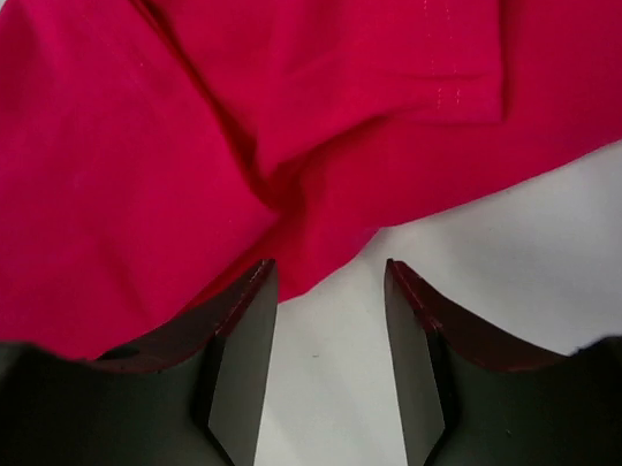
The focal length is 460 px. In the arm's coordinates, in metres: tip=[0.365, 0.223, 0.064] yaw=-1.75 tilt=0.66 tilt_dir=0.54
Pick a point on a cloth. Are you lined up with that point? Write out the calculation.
Cloth: at (301, 92)
Going straight down, the gripper lands at: (382, 220)
Error right in the picture ~ -0.036 m
Error up in the picture ~ 0.050 m
Picture right, in the arm's axes = (cos(yaw), sin(yaw)) = (cos(-1.75), sin(-1.75)) = (-0.178, -0.984)
Picture up, in the arm's axes = (-sin(yaw), cos(yaw)) = (0.984, -0.178)
Move = error right * picture right + error up * picture up = -0.036 * (-0.178, -0.984) + 0.050 * (0.984, -0.178) = (0.056, 0.027) m
Target = tip + move = (0.365, 0.223) + (0.056, 0.027) = (0.421, 0.250) m
Distance to move = sqrt(0.056**2 + 0.027**2) = 0.062 m
Lined up (within 0.02 m)? 0.062 >= 0.02, so no
